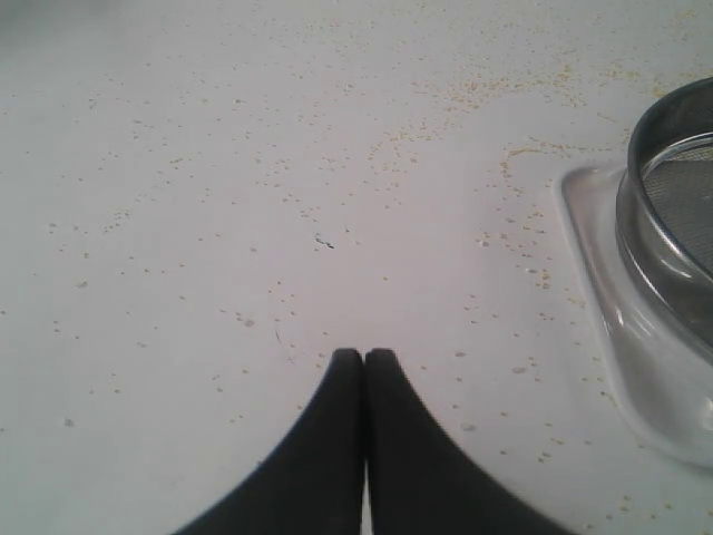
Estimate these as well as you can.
how far from the sieve are the gripper tips right now
No need to be exact.

28cm

